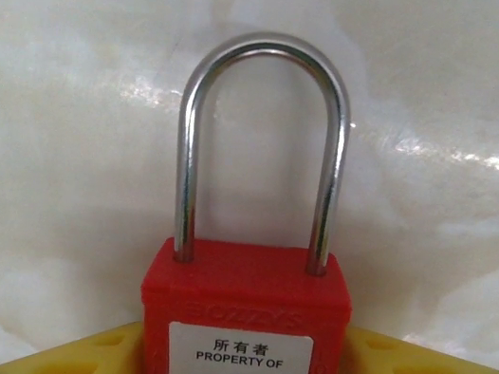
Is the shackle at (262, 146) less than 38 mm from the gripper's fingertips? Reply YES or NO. NO
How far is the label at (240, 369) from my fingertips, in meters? 0.020 m
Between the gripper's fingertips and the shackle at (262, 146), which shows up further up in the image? the shackle at (262, 146)
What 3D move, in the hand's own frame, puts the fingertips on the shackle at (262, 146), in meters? right by 0.003 m / up by 0.049 m / forward by 0.005 m
